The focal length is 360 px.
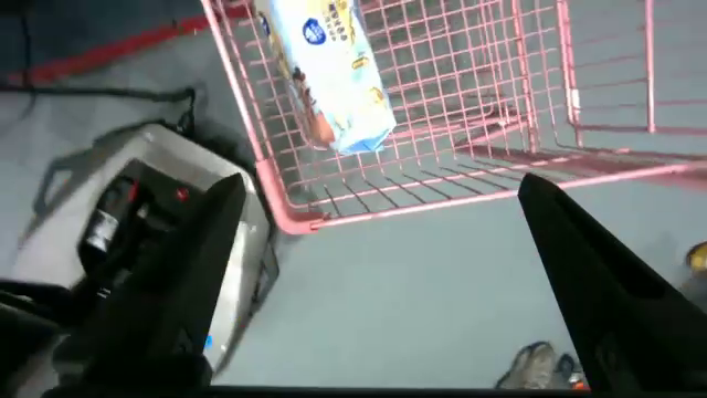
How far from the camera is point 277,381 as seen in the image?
3.630ft

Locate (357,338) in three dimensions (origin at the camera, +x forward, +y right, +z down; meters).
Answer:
(1.053, 0.022, 0.392)

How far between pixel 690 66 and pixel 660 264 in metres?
0.57

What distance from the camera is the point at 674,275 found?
3.685 feet

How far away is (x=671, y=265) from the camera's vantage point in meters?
1.11

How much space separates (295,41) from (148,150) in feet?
2.00

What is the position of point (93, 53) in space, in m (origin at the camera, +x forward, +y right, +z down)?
(0.879, -0.619, -0.361)

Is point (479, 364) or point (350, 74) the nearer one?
point (350, 74)

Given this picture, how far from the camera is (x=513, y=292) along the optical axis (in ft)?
3.33

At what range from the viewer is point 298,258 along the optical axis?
0.97m

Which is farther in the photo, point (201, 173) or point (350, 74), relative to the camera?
point (201, 173)

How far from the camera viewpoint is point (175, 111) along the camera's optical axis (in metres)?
0.94

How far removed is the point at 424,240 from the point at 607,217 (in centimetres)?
56.6

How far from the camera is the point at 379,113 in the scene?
34.9 centimetres

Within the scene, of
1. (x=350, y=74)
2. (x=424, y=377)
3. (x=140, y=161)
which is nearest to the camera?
(x=350, y=74)

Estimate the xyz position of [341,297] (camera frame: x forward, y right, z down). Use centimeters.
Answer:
(100.7, -2.2, 26.3)

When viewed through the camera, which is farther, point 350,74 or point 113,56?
point 113,56

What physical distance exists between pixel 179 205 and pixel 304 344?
52.9cm

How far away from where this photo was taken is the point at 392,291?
3.293 feet

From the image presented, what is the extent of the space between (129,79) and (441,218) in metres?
0.87

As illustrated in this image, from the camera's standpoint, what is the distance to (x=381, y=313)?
1.02 m

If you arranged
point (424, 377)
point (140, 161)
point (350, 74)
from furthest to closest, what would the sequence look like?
point (424, 377)
point (140, 161)
point (350, 74)

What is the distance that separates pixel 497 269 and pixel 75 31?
47.06 inches
